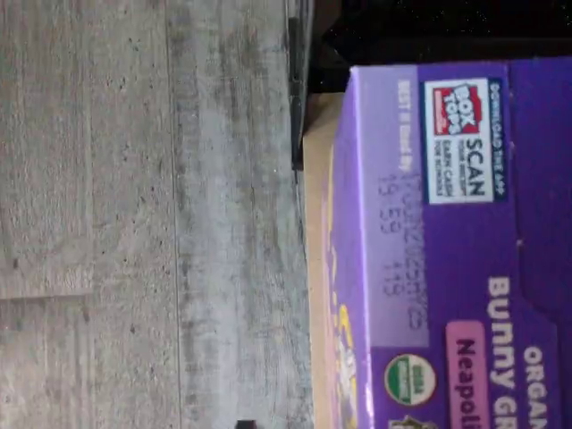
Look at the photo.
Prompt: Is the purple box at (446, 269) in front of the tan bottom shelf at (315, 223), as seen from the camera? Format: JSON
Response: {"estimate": true}

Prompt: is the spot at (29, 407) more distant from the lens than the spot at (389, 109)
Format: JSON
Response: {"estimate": true}

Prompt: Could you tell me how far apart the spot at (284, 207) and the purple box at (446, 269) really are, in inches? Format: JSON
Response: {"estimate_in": 11.0}

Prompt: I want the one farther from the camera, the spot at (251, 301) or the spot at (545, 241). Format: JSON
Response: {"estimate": "spot at (251, 301)"}

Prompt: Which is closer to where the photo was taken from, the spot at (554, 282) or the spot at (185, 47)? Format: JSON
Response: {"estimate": "spot at (554, 282)"}

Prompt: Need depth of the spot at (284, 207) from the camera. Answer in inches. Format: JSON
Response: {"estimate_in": 15.1}

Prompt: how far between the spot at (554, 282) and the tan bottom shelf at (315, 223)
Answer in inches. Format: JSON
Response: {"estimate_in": 8.1}

